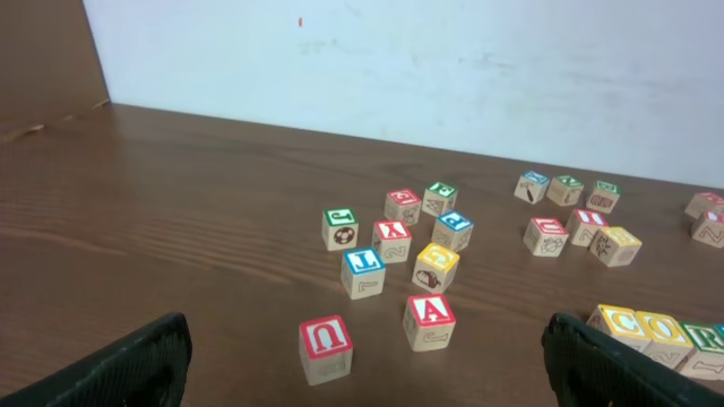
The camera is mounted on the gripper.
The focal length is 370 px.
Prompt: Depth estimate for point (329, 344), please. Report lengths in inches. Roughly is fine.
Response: 10

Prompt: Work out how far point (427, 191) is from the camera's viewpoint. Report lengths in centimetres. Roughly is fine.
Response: 43

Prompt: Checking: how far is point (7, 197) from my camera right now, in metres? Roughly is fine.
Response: 0.40

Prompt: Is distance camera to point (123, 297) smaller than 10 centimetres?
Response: no

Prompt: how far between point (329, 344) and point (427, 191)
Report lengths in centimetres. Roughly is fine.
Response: 24

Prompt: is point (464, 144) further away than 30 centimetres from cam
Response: yes

